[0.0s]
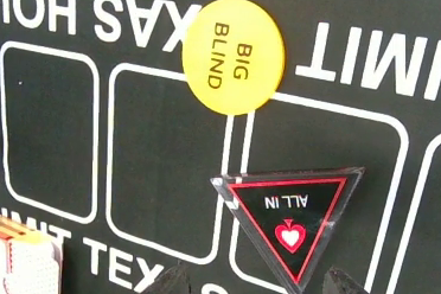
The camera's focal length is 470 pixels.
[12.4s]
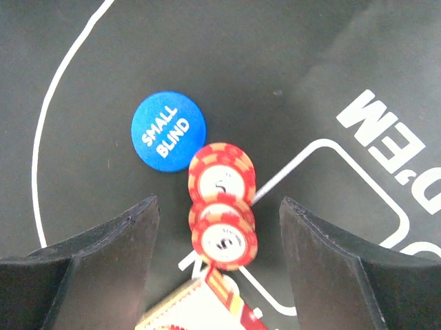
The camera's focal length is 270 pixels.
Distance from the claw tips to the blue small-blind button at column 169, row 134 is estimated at 0.053 metres.
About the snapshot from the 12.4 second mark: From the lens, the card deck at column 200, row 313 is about 0.156 metres away.
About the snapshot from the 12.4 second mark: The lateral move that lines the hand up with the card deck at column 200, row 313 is 0.010 metres left.
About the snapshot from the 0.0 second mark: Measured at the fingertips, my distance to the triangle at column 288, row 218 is 0.066 metres.
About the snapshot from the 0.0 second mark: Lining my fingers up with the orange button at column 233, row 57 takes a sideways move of 0.010 metres left.
